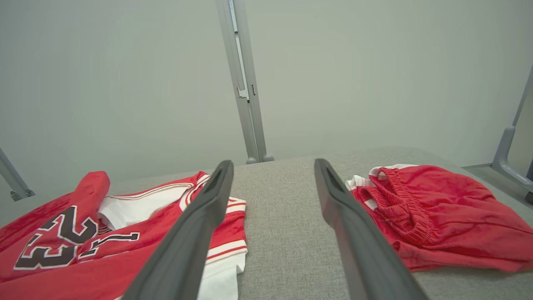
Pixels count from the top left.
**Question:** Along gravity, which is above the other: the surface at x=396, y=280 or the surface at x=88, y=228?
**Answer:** the surface at x=396, y=280

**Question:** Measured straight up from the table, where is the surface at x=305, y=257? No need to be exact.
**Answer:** approx. 0 centimetres

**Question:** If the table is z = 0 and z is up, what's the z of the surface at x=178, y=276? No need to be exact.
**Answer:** approx. 16 centimetres

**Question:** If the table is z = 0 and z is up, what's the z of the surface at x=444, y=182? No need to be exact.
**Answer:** approx. 3 centimetres

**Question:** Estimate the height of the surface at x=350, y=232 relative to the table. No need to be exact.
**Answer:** approx. 16 centimetres

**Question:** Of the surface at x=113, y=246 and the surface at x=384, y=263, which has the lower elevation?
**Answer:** the surface at x=113, y=246

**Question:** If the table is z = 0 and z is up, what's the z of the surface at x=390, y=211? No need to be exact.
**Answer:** approx. 4 centimetres

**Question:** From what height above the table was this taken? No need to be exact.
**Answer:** approx. 21 centimetres

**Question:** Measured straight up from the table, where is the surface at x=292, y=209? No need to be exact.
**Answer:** approx. 0 centimetres

